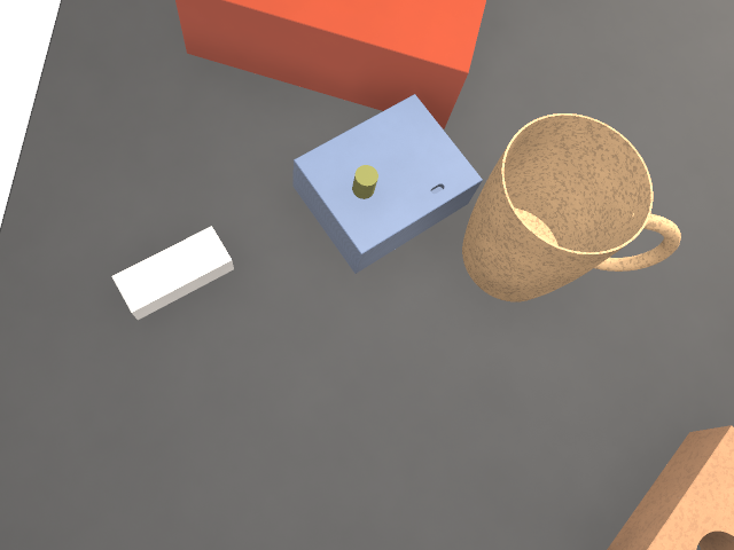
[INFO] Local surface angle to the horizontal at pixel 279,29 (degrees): 90
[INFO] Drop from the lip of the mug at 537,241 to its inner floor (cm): 11.6
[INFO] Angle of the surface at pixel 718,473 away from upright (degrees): 90
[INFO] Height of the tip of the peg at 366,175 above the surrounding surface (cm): 2.0
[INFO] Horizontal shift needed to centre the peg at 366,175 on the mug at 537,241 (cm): 12.1
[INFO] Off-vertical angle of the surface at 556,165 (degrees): 3
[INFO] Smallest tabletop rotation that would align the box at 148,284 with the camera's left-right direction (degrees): 32
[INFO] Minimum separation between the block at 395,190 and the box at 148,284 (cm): 7.0
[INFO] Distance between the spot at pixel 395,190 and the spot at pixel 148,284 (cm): 17.9
